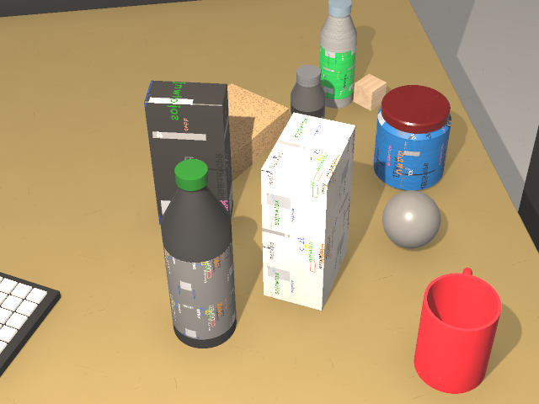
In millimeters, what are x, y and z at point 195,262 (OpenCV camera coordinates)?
(-70, 57, 866)

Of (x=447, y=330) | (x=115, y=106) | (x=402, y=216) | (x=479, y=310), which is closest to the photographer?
(x=447, y=330)

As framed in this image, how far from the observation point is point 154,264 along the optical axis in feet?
3.424

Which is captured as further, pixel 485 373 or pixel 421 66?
pixel 421 66

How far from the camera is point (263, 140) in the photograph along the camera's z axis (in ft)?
3.836

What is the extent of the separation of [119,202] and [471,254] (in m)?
0.427

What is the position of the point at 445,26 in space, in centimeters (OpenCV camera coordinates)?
(55.2, -54.9, 285.7)

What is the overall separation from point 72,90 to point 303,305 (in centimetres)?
51.6

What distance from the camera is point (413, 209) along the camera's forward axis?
1.015m

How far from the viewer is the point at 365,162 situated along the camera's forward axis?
3.852 ft

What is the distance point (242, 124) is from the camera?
1166 millimetres

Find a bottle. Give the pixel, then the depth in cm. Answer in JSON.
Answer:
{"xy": [199, 260], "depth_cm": 86.4}

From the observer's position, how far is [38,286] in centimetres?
100.2

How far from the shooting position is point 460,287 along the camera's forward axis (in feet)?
2.972

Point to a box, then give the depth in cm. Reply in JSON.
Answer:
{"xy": [306, 209], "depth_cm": 89.7}

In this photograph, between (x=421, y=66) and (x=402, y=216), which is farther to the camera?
(x=421, y=66)

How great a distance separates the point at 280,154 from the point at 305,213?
0.206 ft

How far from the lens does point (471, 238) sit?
107.0 cm

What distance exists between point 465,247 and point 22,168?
564 millimetres
